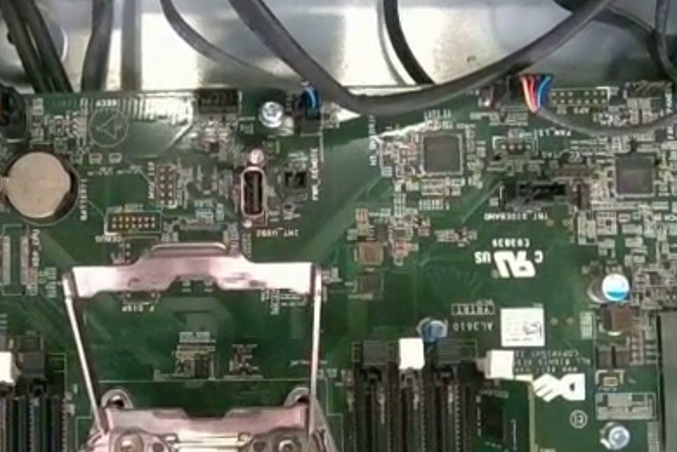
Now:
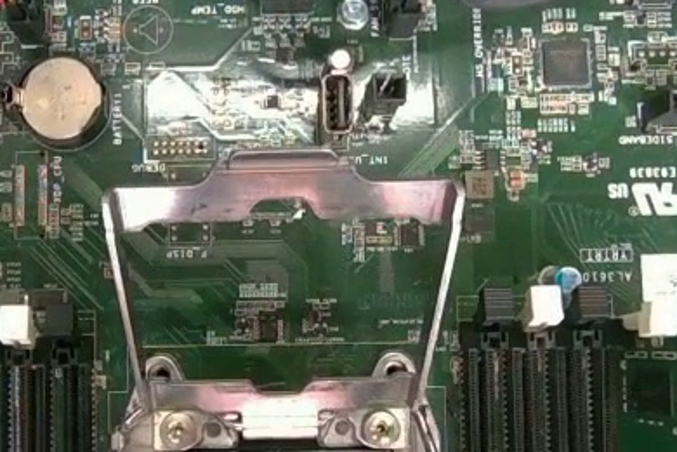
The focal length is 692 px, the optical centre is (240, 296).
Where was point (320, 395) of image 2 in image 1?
[237, 421]
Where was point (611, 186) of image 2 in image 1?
[477, 254]
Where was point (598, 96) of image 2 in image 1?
[467, 181]
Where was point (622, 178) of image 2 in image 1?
[486, 247]
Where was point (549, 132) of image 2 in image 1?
[428, 210]
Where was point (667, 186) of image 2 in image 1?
[522, 254]
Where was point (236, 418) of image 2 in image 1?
[174, 438]
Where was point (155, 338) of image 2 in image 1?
[113, 374]
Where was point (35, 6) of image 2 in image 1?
[17, 113]
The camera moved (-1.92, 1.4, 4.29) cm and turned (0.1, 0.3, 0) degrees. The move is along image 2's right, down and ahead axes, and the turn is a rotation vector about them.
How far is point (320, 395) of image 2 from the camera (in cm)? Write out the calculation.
Same point in image 1: (237, 421)
Lens distortion: small
Without the rotation = (237, 421) rotated by (-0.1, -0.3, 0) degrees = (233, 422)
Parallax in x = 233 - 320 = -87 px
Pixels from centre = 233 - 240 = -7 px
Depth = (focal length * move right - pixels from centre * move ahead) / parallax = (692 * (-1.92) - (-7) * 4.29) / (-87) = (-1328.64 - (-30.03)) / (-87) = -1298.61 / (-87) = 14.9 cm
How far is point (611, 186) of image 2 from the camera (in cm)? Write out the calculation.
Same point in image 1: (477, 254)
Lens distortion: small
Without the rotation = (477, 254) rotated by (-0.1, -0.3, 0) degrees = (473, 255)
Parallax in x = 473 - 611 = -138 px
Pixels from centre = 473 - 240 = 233 px
Depth = (focal length * move right - pixels from centre * move ahead) / parallax = (692 * (-1.92) - 233 * 4.29) / (-138) = (-1328.64 - 999.57) / (-138) = -2328.21 / (-138) = 16.9 cm
